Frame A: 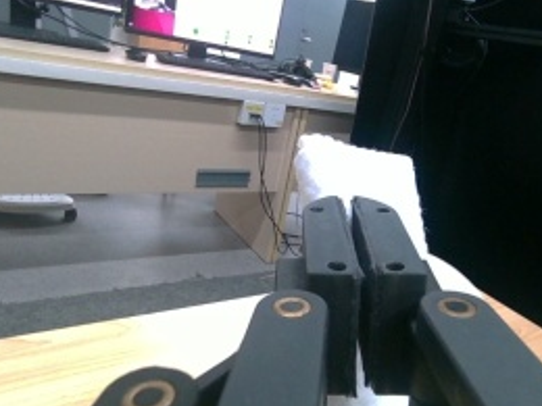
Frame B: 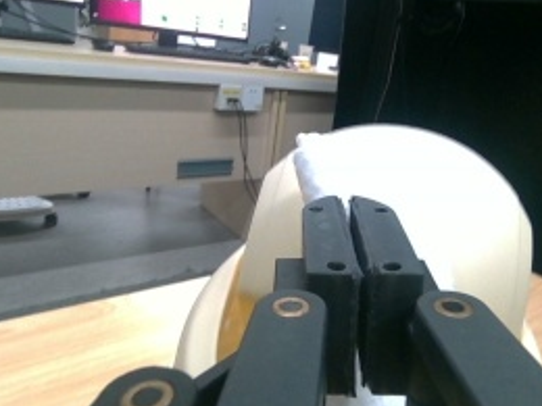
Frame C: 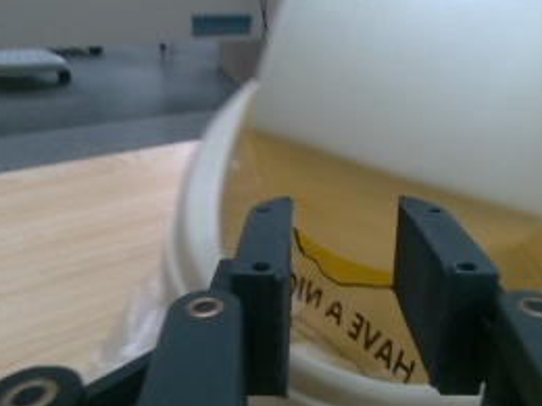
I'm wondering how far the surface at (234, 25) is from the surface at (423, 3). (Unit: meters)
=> 1.57 meters
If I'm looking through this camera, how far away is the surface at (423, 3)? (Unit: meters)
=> 0.11 meters
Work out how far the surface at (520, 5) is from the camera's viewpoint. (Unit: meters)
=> 0.10 meters
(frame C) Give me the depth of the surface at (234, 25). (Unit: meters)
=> 1.56 meters
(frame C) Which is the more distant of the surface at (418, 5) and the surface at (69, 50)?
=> The surface at (69, 50)
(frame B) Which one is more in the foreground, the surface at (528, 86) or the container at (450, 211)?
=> The container at (450, 211)
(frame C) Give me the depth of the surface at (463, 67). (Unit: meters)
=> 0.11 meters
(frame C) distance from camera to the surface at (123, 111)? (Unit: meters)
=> 1.74 meters
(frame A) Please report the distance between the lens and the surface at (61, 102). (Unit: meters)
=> 1.36 meters
